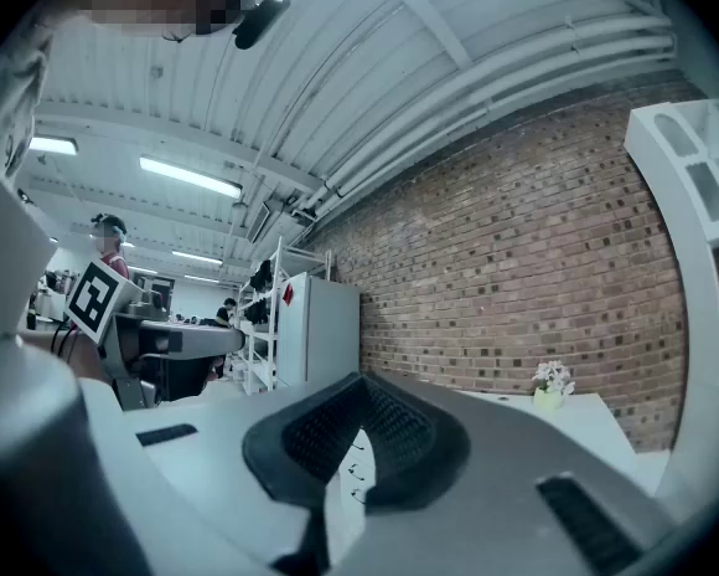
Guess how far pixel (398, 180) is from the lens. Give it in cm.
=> Looks like 161 cm.
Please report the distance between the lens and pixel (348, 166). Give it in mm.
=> Estimated at 1501 mm.
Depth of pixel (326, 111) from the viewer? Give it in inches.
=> Around 50 in.
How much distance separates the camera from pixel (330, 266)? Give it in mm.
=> Maybe 2160 mm.
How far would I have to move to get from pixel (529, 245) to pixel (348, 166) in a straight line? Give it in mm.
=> Best guess: 1532 mm.
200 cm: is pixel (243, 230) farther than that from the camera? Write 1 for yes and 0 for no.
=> 1
